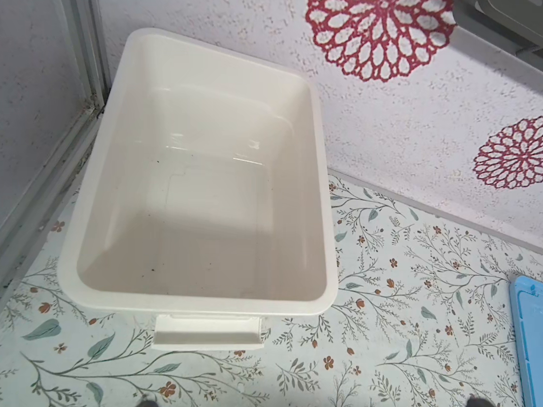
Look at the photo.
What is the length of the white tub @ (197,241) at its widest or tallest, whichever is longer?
About 35.0 cm
